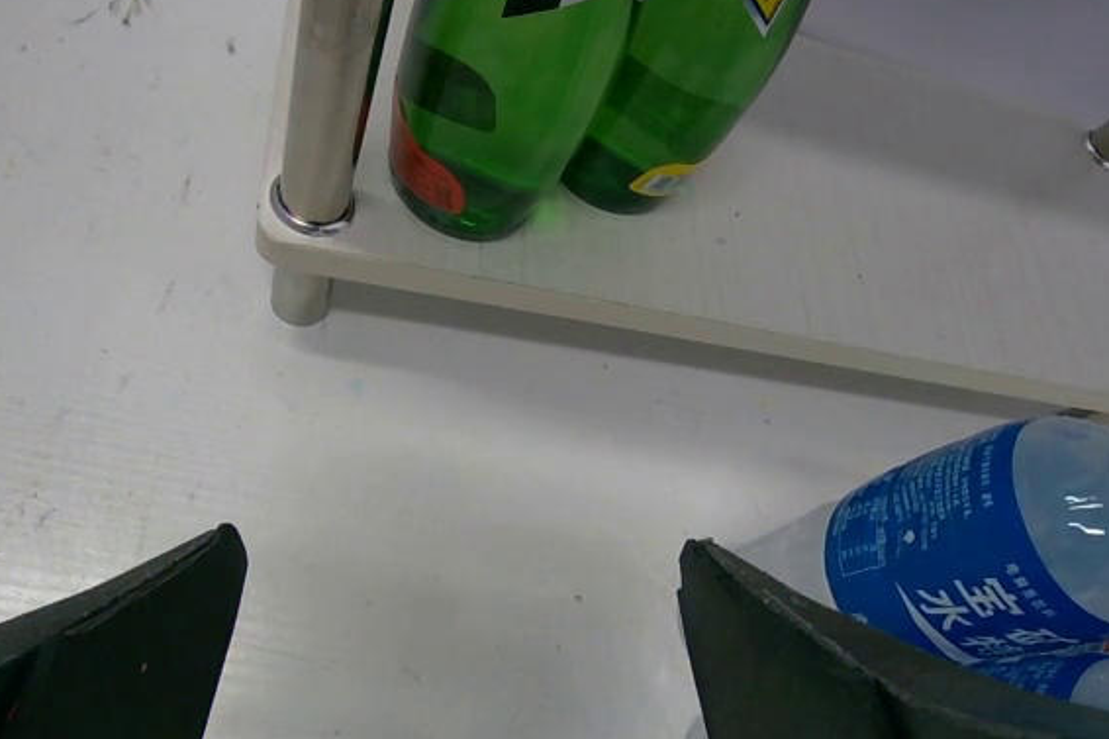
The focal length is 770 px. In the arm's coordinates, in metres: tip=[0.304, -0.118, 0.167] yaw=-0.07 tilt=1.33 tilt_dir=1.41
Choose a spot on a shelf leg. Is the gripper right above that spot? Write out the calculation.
Shelf leg: at (302, 295)
Going straight down, the gripper lands at: (334, 675)
Gap right in the image ≈ -0.030 m
Gap up in the image ≈ 0.146 m
Image right, in the arm's axes = (cos(yaw), sin(yaw)) = (cos(-0.07), sin(-0.07)) = (0.998, -0.070)
Image up, in the arm's axes = (-sin(yaw), cos(yaw)) = (0.070, 0.998)
Move = gap right × image right + gap up × image up = -0.030 × (0.998, -0.070) + 0.146 × (0.070, 0.998) = (-0.020, 0.148) m
New position = tip + move = (0.304, -0.118) + (-0.020, 0.148) = (0.284, 0.030) m
Length of the move = √((-0.020)² + 0.148²) = 0.149 m
Lined up (within 0.02 m)? 0.149 ≥ 0.02, so no
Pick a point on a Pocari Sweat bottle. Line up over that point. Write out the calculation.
Pocari Sweat bottle: at (976, 553)
Going straight down, the gripper lands at: (334, 675)
Gap right in the image ≈ 0.144 m
Gap up in the image ≈ 0.018 m
Image right, in the arm's axes = (cos(yaw), sin(yaw)) = (cos(-0.07), sin(-0.07)) = (0.998, -0.070)
Image up, in the arm's axes = (-sin(yaw), cos(yaw)) = (0.070, 0.998)
Move = gap right × image right + gap up × image up = 0.144 × (0.998, -0.070) + 0.018 × (0.070, 0.998) = (0.145, 0.008) m
New position = tip + move = (0.304, -0.118) + (0.145, 0.008) = (0.449, -0.110) m
Length of the move = √(0.145² + 0.008²) = 0.145 m
Already lined up (within 0.02 m)? 0.145 ≥ 0.02, so no
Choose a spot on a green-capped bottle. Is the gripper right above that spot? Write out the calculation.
Green-capped bottle: at (506, 65)
Going straight down, the gripper lands at: (334, 675)
Gap right in the image ≈ 0.012 m
Gap up in the image ≈ 0.151 m
Image right, in the arm's axes = (cos(yaw), sin(yaw)) = (cos(-0.07), sin(-0.07)) = (0.998, -0.070)
Image up, in the arm's axes = (-sin(yaw), cos(yaw)) = (0.070, 0.998)
Move = gap right × image right + gap up × image up = 0.012 × (0.998, -0.070) + 0.151 × (0.070, 0.998) = (0.023, 0.150) m
New position = tip + move = (0.304, -0.118) + (0.023, 0.150) = (0.327, 0.032) m
Length of the move = √(0.023² + 0.150²) = 0.152 m
Lined up (within 0.02 m)? 0.152 ≥ 0.02, so no
